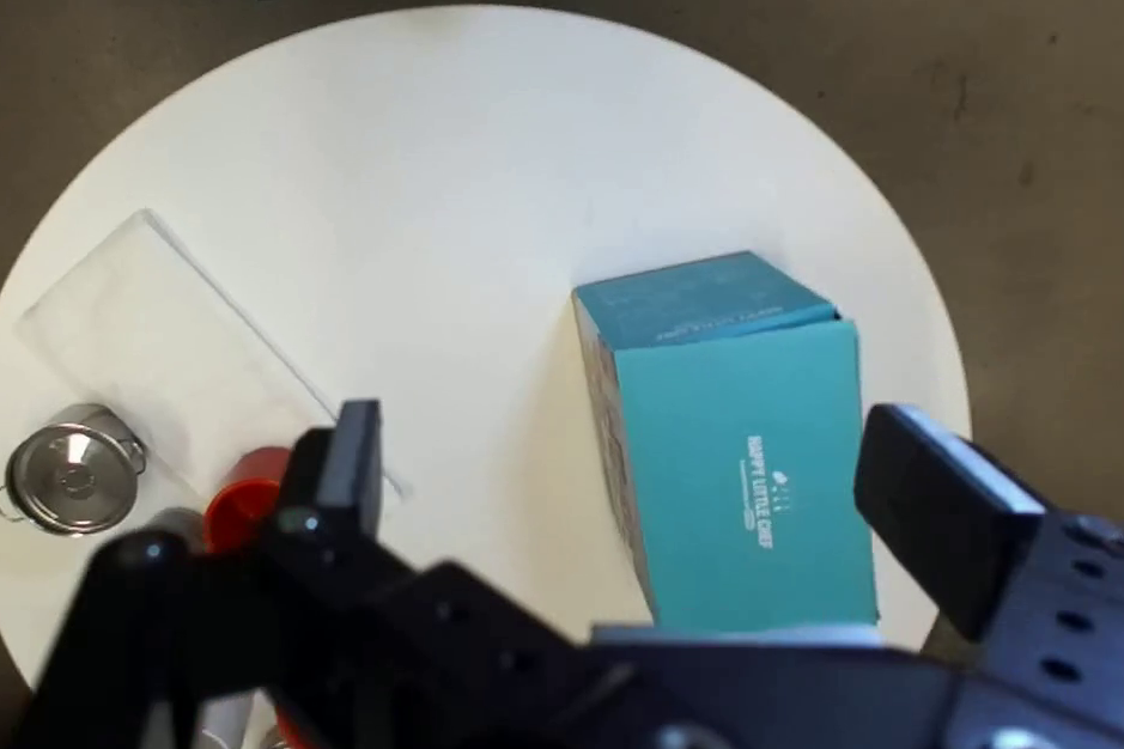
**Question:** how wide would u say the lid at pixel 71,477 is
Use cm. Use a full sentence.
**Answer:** The lid at pixel 71,477 has a width of 10.8 cm.

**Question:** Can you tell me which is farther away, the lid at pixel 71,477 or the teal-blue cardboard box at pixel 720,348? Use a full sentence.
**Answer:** In this photo, of the lid at pixel 71,477 and the teal-blue cardboard box at pixel 720,348, the more distant one is the lid.

